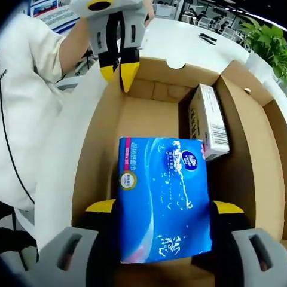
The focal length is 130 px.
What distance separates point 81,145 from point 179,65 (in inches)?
12.79

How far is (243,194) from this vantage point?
3.54 inches

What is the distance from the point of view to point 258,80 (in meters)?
0.140

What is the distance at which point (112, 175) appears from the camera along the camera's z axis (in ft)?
0.557

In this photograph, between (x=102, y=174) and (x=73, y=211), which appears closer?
(x=73, y=211)

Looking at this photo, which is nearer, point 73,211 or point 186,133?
point 73,211

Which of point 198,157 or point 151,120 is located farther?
point 151,120

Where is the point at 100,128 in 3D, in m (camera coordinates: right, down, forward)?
(-0.046, -0.016, 0.130)

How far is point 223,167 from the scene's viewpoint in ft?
0.436

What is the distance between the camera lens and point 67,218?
14.3 centimetres

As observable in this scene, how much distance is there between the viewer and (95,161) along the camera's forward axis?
123 mm

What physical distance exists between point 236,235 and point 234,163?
3.62 inches

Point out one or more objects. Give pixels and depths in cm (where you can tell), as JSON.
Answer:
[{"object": "blue soft tissue pack", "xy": [162, 191], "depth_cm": 10.8}, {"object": "white table", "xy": [180, 45], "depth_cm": 40.0}, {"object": "open cardboard shoe box", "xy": [257, 149], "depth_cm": 10.2}, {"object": "green plant", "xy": [269, 53]}]

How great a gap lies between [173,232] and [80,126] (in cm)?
22.0

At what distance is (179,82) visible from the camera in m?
0.186

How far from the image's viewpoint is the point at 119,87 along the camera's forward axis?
0.170 m

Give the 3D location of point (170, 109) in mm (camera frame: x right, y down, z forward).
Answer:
(50, -64, 228)

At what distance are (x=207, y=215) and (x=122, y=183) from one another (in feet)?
0.287
